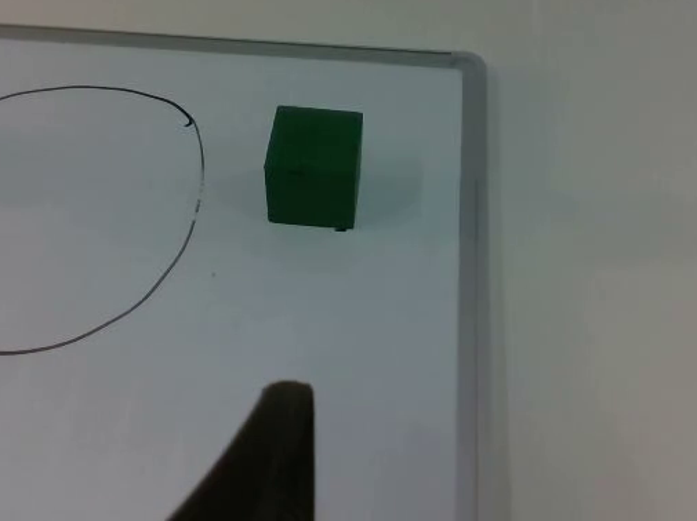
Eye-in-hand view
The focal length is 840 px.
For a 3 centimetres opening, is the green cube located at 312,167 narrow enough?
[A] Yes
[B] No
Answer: [B] No
